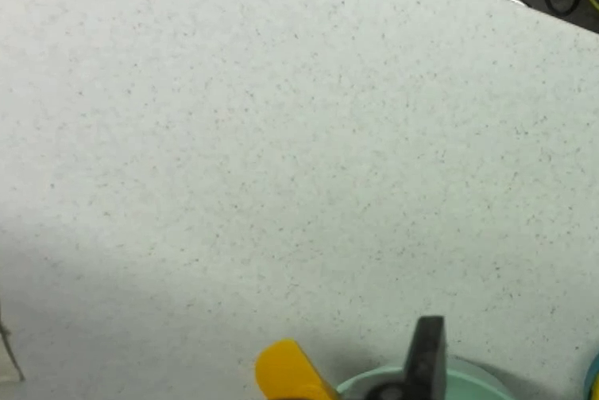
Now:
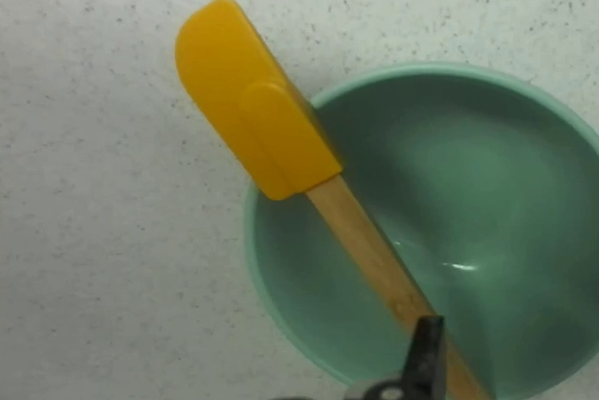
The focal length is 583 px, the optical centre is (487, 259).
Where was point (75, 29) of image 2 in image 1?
[178, 316]
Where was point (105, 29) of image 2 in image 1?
[198, 316]
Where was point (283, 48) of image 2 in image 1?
[317, 325]
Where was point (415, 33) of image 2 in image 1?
[408, 314]
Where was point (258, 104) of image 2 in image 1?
[303, 397]
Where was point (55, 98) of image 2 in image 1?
[157, 360]
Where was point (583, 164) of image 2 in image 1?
out of view
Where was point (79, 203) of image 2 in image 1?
out of view
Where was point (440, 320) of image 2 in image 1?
on the gripper
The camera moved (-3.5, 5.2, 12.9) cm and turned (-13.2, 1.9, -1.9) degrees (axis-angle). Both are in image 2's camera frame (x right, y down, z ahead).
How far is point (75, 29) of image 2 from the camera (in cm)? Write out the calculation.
Match in image 1: (178, 316)
Lens distortion: small
Corrected for the turn = (178, 316) rotated by (13.2, -1.9, 1.9) degrees = (151, 170)
Parallax in y = 170 − 29 = 141 px
Pixels from centre = 170 − 259 = -89 px
Depth = (focal length × move down − pixels from centre × move ahead) / parallax = (583 × 5.2 − (-89) × 12.9) / 141 = (3031.6 − (-1148.1)) / 141 = 4179.7 / 141 = 29.6 cm
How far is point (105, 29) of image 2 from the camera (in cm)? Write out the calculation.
Match in image 1: (198, 316)
Lens distortion: small
Corrected for the turn = (198, 316) rotated by (13.2, -1.9, 1.9) degrees = (172, 171)
Parallax in y = 171 − 29 = 142 px
Pixels from centre = 171 − 259 = -88 px
Depth = (focal length × move down − pixels from centre × move ahead) / parallax = (583 × 5.2 − (-88) × 12.9) / 142 = (3031.6 − (-1135.2)) / 142 = 4166.8 / 142 = 29.3 cm
